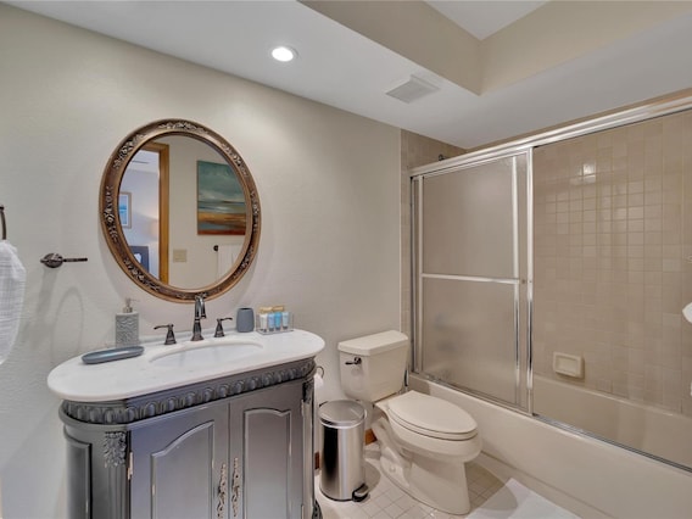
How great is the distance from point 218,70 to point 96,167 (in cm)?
76

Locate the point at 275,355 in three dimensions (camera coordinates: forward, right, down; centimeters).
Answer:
(128, -27, 37)

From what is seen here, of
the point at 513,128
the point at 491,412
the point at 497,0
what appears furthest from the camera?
the point at 513,128

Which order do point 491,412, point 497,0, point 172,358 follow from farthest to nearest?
point 491,412 → point 497,0 → point 172,358

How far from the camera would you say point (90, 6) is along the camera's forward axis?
1.23 m

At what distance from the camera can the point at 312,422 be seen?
1.43 m

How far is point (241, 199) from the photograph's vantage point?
1690 mm

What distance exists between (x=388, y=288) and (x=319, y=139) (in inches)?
44.0

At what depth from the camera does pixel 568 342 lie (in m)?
2.36

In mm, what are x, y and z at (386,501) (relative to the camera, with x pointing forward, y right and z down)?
(1769, 217, 1296)

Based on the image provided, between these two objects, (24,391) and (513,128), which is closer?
(24,391)

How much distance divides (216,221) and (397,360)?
1.39m

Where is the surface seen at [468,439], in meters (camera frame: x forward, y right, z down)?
(1.65, 0.61, 0.90)

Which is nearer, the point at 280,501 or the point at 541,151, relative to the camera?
the point at 280,501

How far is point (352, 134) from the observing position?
2179mm

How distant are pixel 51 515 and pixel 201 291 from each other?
1004 mm

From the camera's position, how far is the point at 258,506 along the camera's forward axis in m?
1.23

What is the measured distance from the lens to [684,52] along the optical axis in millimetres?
1537

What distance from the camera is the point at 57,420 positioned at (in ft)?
4.18

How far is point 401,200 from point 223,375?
1.80 metres

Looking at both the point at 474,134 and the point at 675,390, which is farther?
the point at 474,134

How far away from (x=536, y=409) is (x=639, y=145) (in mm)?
1721

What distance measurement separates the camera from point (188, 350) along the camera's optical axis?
4.63 ft
